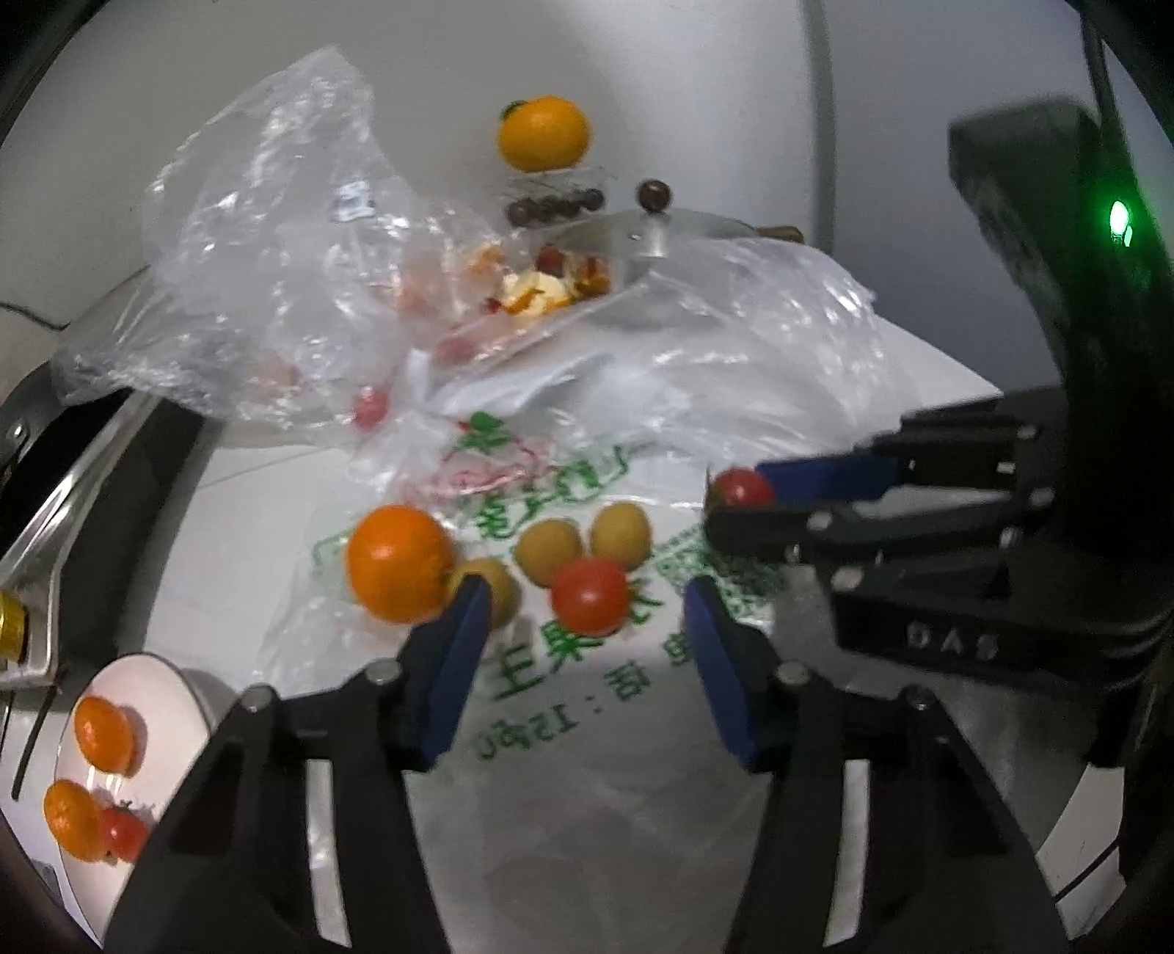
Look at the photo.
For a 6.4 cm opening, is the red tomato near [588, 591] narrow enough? Yes.
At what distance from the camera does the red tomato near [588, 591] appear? Approx. 14.5 cm.
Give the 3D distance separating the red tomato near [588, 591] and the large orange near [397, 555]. Approx. 6.7 cm.
